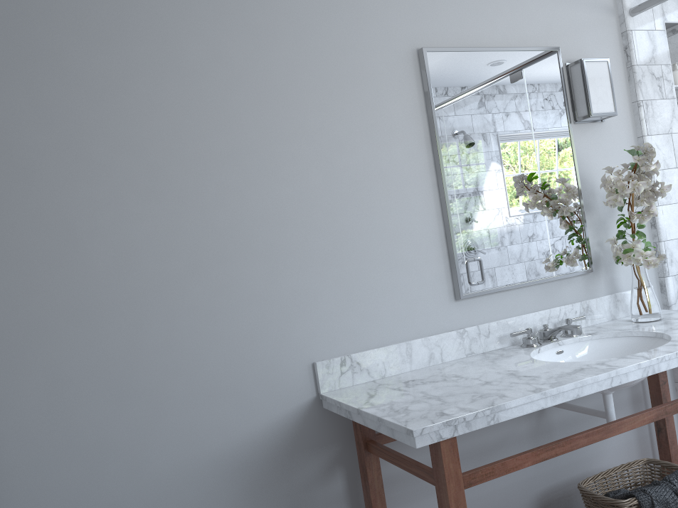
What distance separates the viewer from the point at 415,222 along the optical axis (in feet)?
7.81

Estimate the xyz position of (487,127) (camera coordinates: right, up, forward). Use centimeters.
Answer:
(59, 51, 251)

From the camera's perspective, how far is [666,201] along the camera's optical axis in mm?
5481

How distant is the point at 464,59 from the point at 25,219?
1687 millimetres

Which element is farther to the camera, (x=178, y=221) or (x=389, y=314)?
(x=389, y=314)

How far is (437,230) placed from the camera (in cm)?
242

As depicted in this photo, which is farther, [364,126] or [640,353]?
[364,126]

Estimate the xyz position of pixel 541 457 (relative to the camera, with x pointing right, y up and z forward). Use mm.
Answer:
(584, -587, 1821)

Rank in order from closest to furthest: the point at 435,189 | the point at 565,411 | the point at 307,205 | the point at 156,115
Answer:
the point at 156,115 < the point at 307,205 < the point at 435,189 < the point at 565,411

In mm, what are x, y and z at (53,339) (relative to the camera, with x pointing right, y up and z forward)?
(-838, -253, 1859)

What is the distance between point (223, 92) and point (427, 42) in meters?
0.86

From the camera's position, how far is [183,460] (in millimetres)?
1991

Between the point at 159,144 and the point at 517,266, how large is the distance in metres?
1.45

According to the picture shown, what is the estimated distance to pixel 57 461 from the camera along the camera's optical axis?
6.06ft

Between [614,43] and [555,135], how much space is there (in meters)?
0.61

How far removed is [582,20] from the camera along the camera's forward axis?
110 inches

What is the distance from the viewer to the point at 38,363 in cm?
184

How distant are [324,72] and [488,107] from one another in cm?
70

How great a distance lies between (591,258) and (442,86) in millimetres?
986

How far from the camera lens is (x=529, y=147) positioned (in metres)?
2.59

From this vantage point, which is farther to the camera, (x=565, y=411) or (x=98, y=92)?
(x=565, y=411)

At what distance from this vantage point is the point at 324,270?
2.22 m

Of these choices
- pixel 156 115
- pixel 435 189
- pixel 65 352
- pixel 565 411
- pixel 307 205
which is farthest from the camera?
pixel 565 411
